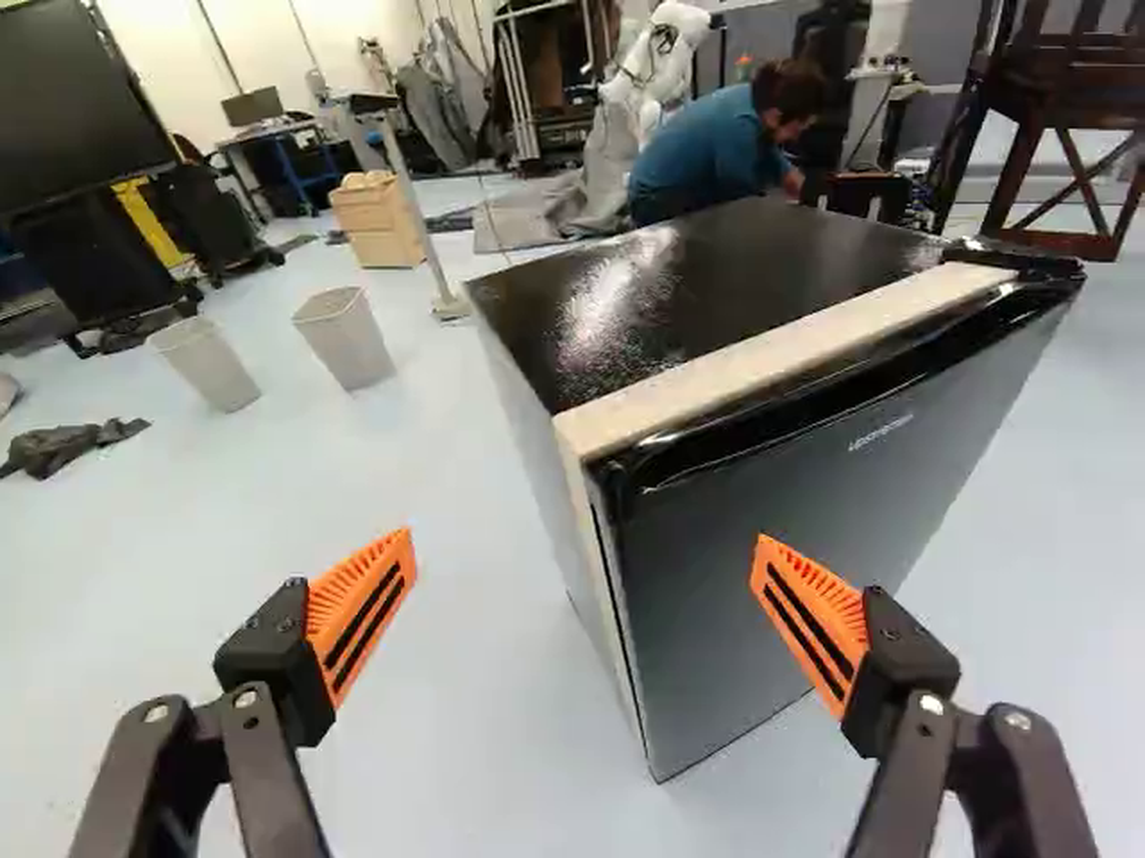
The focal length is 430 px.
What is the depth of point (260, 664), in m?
0.102
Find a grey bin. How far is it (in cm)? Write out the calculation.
Position in the image: (335, 322)
Edges: (323, 291), (360, 386)
Apparent span = sqrt((360 - 323)**2 + (386 - 291)**2) = 102 px
True span ~ 43.4 cm
Depth = focal length * true span / apparent span = 430 * 43.4 / 102 = 183.0 cm
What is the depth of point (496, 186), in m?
4.932
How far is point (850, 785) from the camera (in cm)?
70.0
